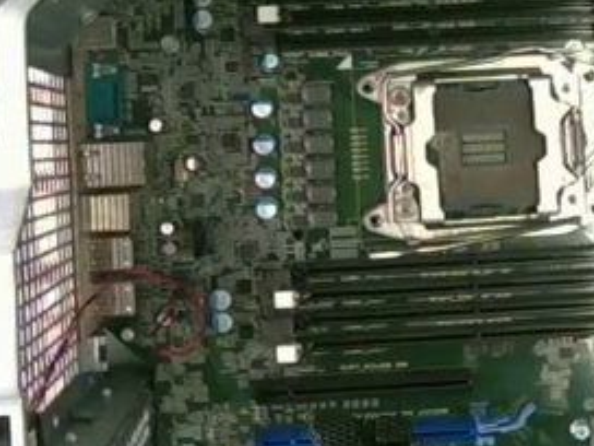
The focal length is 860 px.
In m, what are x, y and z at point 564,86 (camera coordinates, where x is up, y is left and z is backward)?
(0.057, -0.112, -0.353)

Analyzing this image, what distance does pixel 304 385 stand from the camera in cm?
36.7

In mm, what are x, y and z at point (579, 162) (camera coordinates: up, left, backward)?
(25, -118, -355)

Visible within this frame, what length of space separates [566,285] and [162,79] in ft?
0.62

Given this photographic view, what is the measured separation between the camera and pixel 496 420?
0.36m

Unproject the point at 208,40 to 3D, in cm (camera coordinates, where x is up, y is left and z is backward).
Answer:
(7.6, 3.7, -35.5)

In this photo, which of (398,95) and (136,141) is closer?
(136,141)

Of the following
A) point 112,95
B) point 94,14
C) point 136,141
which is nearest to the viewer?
point 94,14

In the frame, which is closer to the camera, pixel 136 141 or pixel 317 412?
pixel 136 141

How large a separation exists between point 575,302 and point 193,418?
0.546ft

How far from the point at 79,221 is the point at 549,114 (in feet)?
0.64

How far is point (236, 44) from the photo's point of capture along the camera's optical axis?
35.5 cm

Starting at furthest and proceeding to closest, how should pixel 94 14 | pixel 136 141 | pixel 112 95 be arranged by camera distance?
pixel 112 95, pixel 136 141, pixel 94 14

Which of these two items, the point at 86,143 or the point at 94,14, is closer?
the point at 94,14

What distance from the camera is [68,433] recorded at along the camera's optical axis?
29.3 cm

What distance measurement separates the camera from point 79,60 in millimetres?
334

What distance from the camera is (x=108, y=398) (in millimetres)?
335

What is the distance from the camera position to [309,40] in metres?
0.35

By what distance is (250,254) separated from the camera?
362mm

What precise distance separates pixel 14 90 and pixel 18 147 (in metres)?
0.01

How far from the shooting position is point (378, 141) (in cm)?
35.8

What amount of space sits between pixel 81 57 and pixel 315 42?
0.10m
